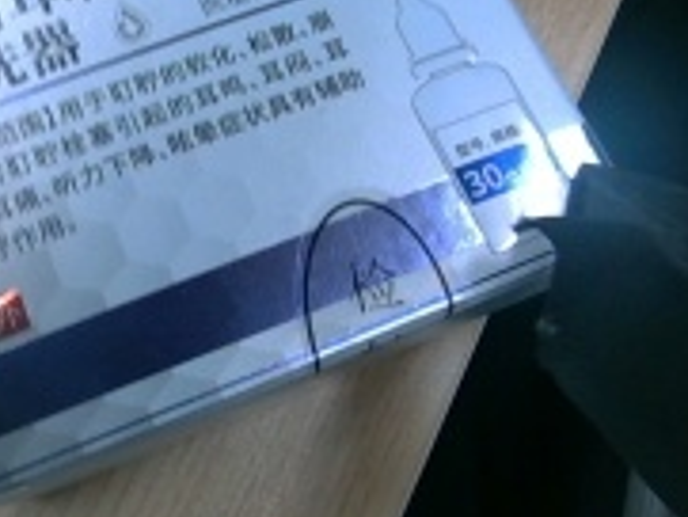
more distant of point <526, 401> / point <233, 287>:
point <526, 401>
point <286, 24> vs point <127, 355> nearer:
point <127, 355>
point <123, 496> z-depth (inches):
4.9
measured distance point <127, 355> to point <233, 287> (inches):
0.6
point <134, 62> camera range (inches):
3.9
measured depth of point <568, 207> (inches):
3.8
